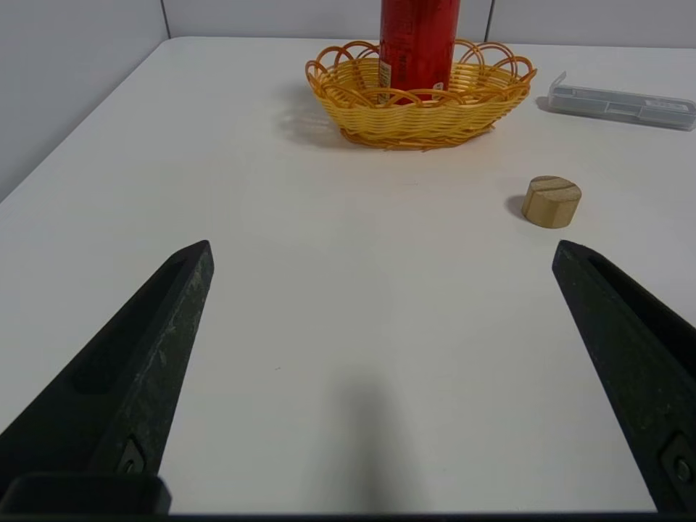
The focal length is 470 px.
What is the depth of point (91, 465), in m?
0.063
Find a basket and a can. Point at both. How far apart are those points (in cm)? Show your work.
Basket: at (421, 113), depth ≈ 33.9 cm
Can: at (420, 43), depth ≈ 35.1 cm
Difference in the image plane ≈ 5.7 cm
Depth difference = 35.1 - 33.9 = 1.2 cm
Straight-line distance = √(difference in the image plane² + depth difference²) = √(5.7² + 1.2²) = 5.8 cm
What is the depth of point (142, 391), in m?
0.079
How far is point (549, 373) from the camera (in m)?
0.216
